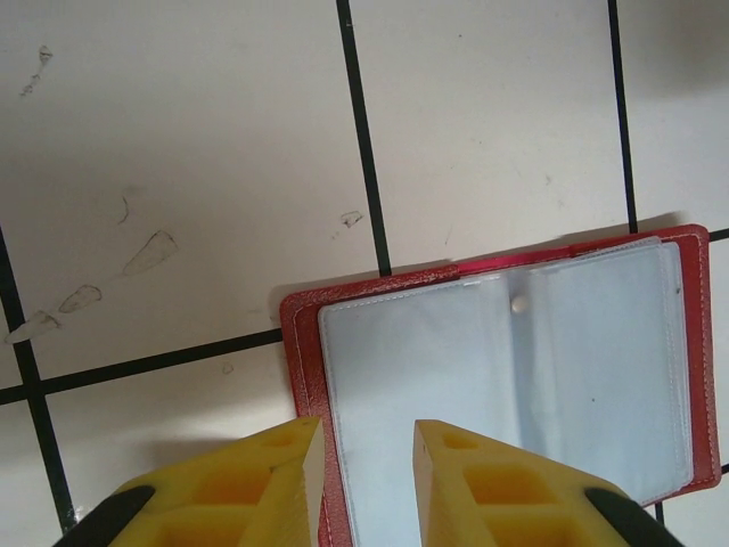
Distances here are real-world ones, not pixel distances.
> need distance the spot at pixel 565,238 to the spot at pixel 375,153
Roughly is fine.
They're about 3 inches apart.
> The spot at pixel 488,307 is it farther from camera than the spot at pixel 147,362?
yep
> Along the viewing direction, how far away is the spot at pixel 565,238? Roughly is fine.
It's 6 inches away.
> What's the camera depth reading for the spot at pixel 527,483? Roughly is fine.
The spot at pixel 527,483 sits about 3 inches away.
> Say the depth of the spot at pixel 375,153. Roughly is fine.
About 5 inches from the camera.
